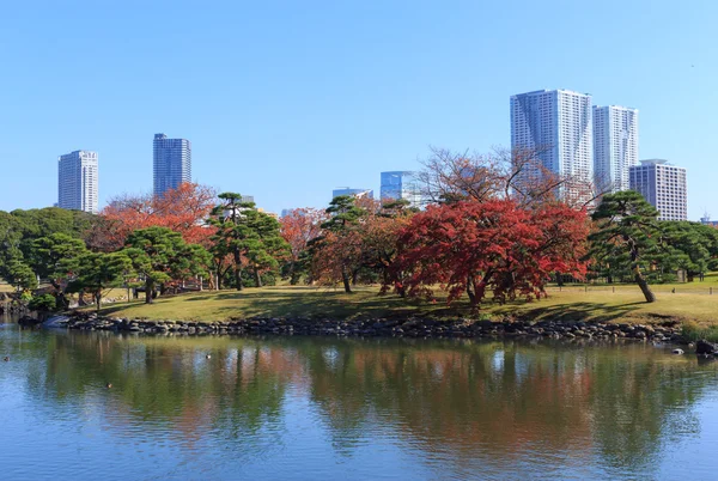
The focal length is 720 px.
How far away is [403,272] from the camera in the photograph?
38562 millimetres

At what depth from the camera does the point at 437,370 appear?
79.7ft

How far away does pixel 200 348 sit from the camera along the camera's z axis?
30.5 m

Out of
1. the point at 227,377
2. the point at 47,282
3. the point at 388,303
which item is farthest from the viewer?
the point at 47,282

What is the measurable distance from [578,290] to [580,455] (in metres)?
29.7

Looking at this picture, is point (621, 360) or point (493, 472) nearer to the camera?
point (493, 472)

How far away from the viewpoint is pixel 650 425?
632 inches

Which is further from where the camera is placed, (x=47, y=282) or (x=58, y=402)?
(x=47, y=282)

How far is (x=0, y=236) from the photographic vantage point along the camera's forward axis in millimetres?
66250

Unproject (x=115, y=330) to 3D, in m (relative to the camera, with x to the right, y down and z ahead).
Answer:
(-13.12, 4.87, 38.81)

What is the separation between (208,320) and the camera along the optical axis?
38.3 m

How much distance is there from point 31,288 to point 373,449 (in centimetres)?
4466

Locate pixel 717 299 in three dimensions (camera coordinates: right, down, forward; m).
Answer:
(16.63, 2.75, 33.44)

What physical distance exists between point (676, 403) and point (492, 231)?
52.8ft

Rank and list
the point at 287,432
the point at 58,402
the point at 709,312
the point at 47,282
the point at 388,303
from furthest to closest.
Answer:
the point at 47,282
the point at 388,303
the point at 709,312
the point at 58,402
the point at 287,432

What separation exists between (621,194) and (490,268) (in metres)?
7.18

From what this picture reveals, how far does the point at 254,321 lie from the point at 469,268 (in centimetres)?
1192

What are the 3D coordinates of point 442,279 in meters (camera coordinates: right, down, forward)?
(4.05, 1.89, 35.09)

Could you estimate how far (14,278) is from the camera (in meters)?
51.0

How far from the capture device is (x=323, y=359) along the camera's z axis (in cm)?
2722

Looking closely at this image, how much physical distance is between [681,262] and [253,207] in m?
28.2

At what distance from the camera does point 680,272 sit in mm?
53594

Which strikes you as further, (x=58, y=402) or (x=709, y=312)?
(x=709, y=312)
